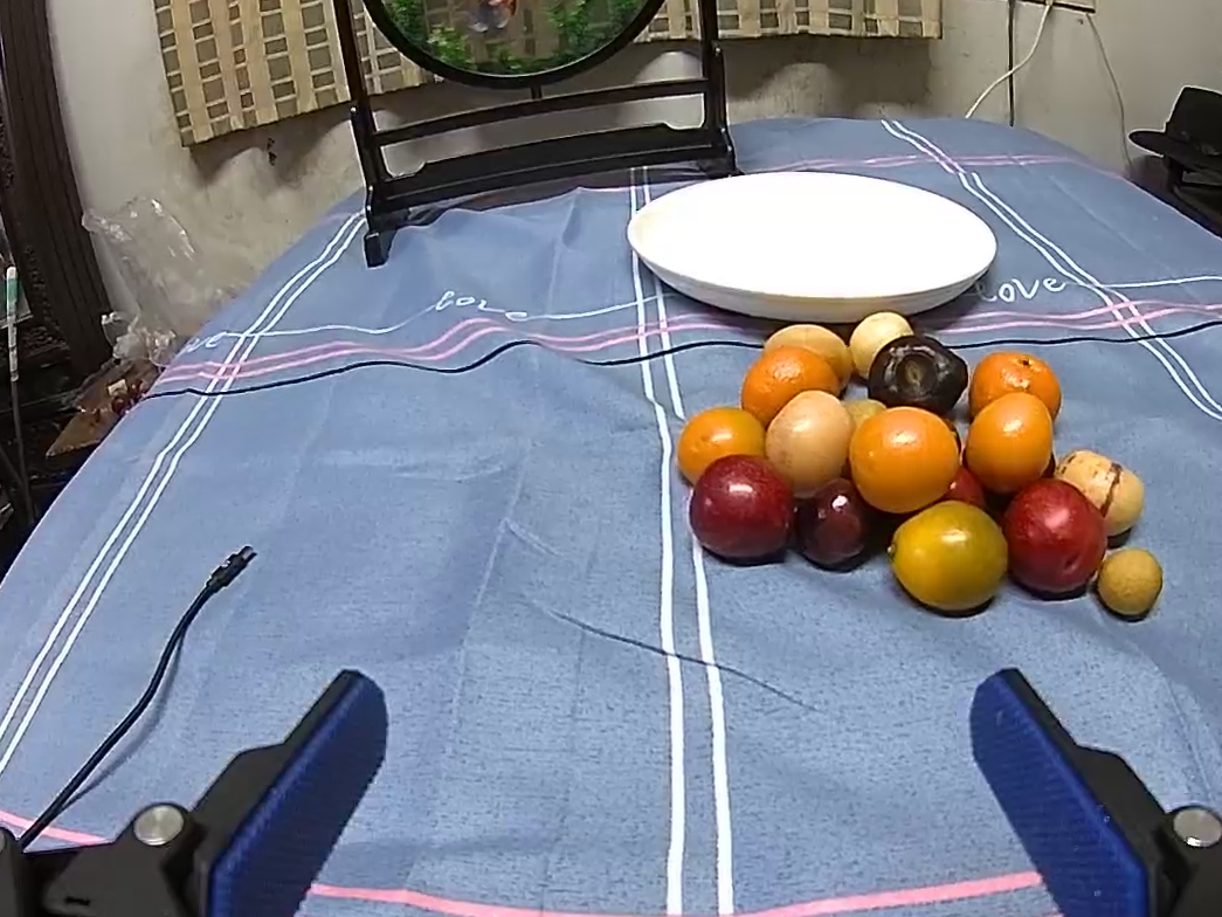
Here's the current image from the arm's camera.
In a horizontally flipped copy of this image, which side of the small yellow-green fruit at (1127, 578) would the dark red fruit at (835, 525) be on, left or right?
right
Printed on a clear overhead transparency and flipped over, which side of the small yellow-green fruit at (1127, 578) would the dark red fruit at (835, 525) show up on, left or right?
right
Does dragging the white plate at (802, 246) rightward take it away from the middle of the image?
yes
